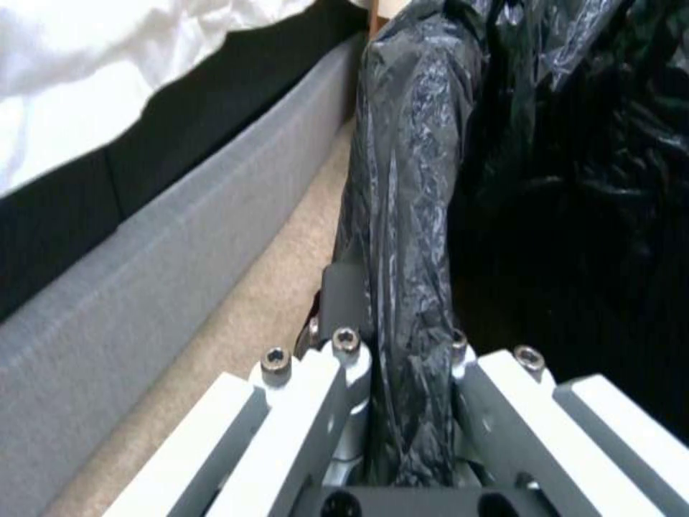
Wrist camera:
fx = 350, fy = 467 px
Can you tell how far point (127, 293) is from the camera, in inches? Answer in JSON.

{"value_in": 15.7}

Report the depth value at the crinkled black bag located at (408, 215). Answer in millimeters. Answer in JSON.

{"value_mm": 102}

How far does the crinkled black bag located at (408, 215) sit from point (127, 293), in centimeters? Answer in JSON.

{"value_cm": 40.2}

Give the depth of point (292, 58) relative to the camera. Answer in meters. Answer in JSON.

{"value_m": 0.701}

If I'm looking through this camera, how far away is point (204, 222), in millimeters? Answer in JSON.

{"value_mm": 493}

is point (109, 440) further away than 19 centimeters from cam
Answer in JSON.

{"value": true}

